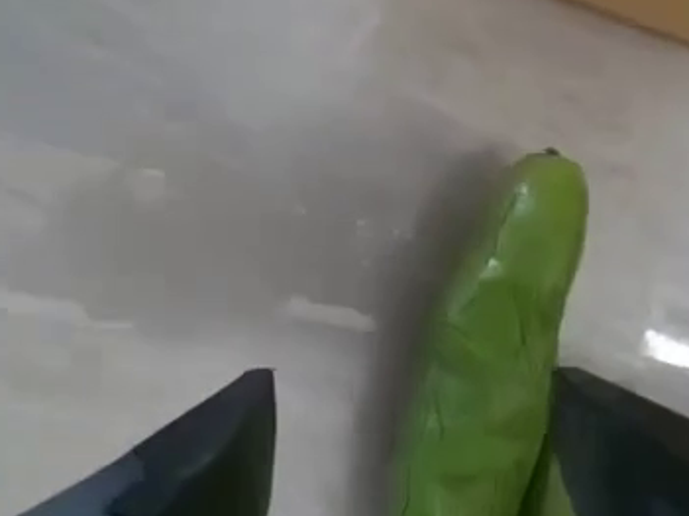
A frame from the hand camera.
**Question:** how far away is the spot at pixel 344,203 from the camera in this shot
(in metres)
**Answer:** Approximately 0.20 m.

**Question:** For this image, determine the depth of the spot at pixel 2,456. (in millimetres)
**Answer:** Roughly 194 mm.

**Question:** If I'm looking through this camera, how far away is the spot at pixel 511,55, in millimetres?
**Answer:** Around 205 mm.

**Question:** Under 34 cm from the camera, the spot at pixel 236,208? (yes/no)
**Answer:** yes

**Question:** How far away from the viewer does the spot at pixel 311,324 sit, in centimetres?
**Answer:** 21 cm, roughly.

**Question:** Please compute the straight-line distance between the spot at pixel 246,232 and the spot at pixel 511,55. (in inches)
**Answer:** Approximately 4 in.

